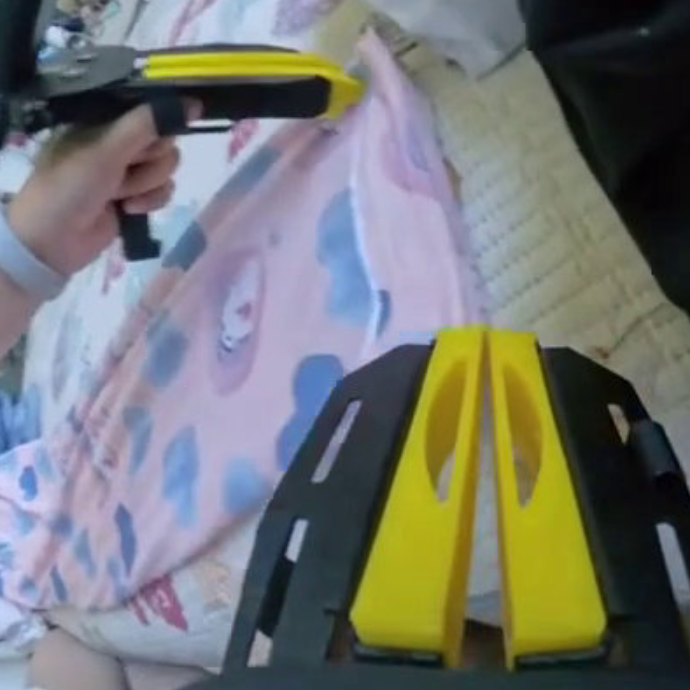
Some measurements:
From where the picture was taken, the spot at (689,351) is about 12.4 centimetres away.
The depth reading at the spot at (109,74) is 21.7 centimetres.
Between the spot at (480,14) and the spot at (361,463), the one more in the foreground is the spot at (361,463).
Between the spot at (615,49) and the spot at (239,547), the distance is 28.2 centimetres.
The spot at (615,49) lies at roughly 6.5 centimetres from the camera.
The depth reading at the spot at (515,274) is 17.2 centimetres.
